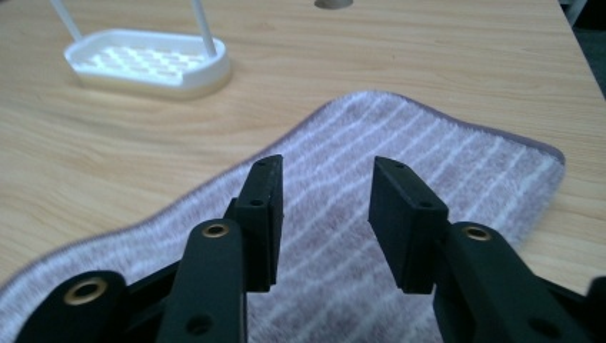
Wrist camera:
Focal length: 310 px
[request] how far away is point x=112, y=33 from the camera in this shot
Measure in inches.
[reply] 12.8 inches.
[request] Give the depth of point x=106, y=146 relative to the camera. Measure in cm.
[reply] 23.5 centimetres.
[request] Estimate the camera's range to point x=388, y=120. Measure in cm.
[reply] 22.7 centimetres.
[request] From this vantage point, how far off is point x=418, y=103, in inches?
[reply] 9.2 inches.
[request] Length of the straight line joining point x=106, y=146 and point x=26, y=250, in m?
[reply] 0.087 metres.
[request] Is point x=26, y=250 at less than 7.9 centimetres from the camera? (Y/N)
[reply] N.
